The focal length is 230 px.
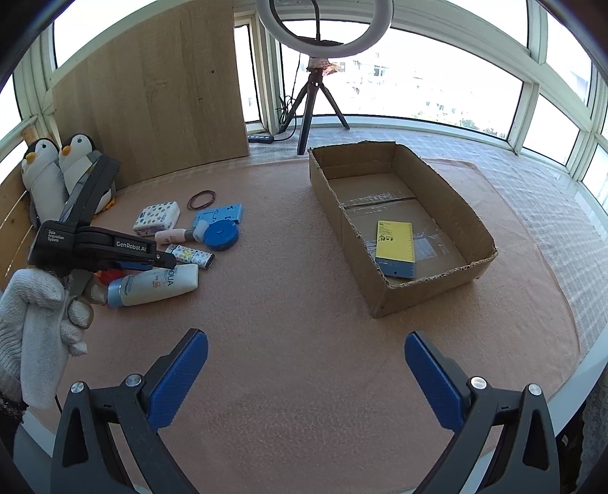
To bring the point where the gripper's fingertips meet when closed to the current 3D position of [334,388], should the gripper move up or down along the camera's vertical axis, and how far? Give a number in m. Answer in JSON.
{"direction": "down", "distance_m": 0.079}

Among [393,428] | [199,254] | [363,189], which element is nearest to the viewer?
[393,428]

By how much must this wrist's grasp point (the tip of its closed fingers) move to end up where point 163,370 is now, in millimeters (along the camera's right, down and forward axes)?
(-54, 3, -60)

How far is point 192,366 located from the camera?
0.087 m

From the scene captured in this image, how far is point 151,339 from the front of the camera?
22.6 centimetres

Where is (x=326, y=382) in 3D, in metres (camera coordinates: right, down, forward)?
(0.020, 0.110, 0.199)

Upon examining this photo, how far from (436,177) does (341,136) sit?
0.976ft

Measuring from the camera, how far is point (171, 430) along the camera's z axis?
0.538ft

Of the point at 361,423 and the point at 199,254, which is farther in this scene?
the point at 199,254

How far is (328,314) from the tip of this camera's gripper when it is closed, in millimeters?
115

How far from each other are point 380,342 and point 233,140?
46.4 cm

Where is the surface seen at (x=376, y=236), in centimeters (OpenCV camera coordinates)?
(9.3, -3.6, 29.6)

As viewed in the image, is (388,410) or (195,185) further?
(195,185)

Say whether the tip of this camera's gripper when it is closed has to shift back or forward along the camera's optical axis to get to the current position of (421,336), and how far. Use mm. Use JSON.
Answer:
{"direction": "back", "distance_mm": 38}

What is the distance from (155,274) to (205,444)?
20.4 centimetres

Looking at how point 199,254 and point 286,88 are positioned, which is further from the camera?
point 286,88

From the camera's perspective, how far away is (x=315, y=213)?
33.5 centimetres

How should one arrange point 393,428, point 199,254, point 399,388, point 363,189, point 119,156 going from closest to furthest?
1. point 393,428
2. point 399,388
3. point 199,254
4. point 363,189
5. point 119,156

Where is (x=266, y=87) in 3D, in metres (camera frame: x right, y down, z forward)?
(-0.088, -0.401, 0.419)

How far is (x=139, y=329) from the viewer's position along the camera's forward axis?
9.17 inches

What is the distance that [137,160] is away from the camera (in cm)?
41.8

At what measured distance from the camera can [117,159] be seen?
0.400 m

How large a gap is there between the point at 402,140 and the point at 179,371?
2.078ft

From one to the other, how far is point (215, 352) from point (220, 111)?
44.5cm

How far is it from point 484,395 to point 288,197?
35.3 centimetres

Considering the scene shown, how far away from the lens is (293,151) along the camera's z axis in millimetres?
463

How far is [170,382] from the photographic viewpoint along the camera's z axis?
6.8 cm
